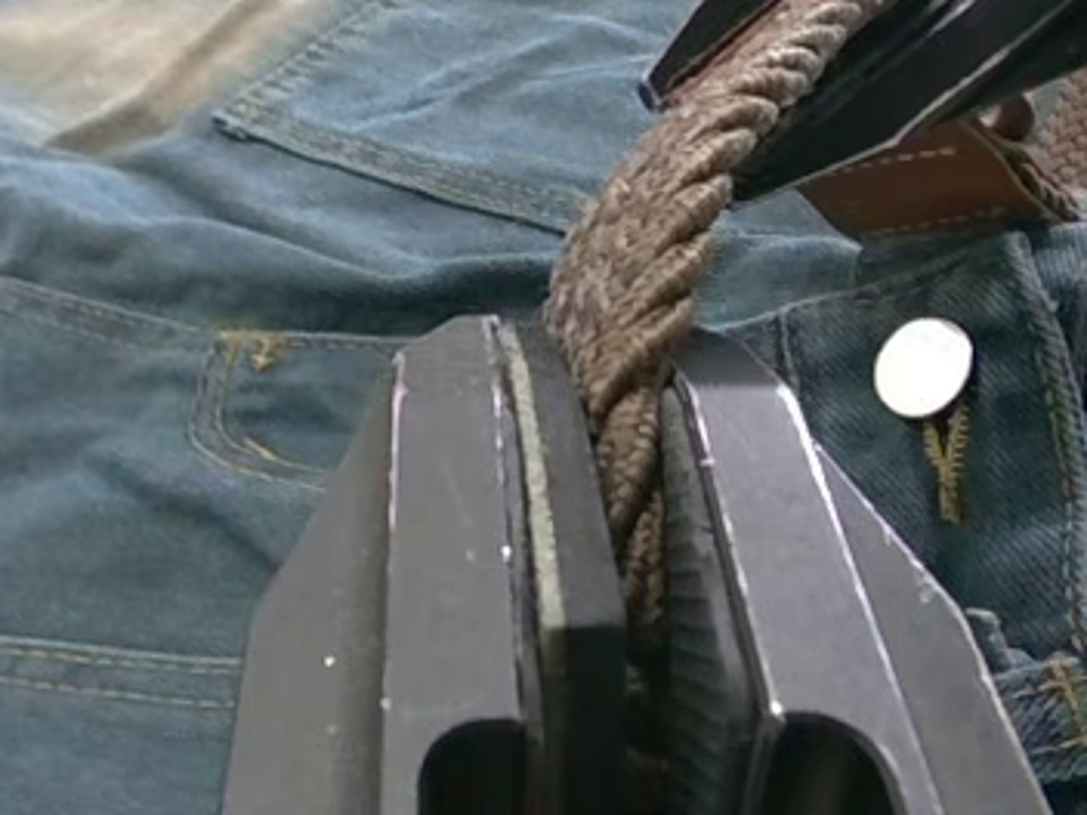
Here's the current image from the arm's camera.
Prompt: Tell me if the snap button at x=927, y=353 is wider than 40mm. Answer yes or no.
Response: no

